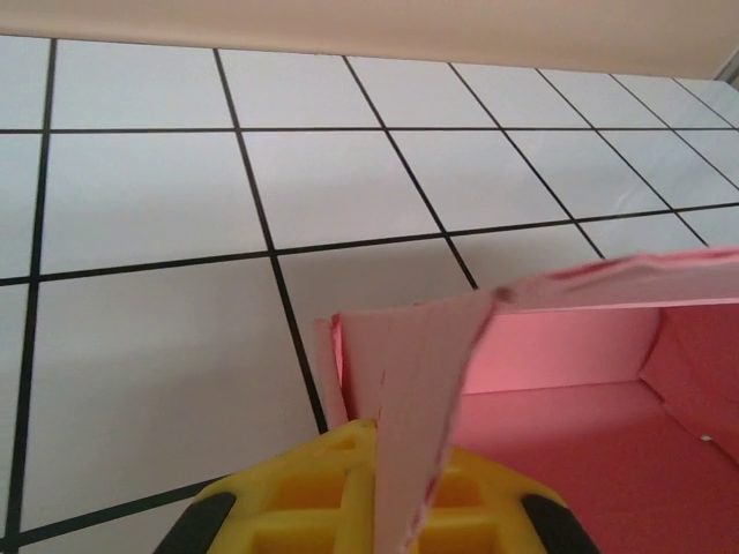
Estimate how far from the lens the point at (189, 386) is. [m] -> 0.176 m.
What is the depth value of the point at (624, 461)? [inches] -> 7.2 in.
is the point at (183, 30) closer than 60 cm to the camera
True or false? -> True.
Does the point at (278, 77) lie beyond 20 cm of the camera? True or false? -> True.
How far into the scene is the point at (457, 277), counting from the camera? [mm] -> 244 mm.
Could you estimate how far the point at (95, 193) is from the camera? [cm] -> 22.3 cm.
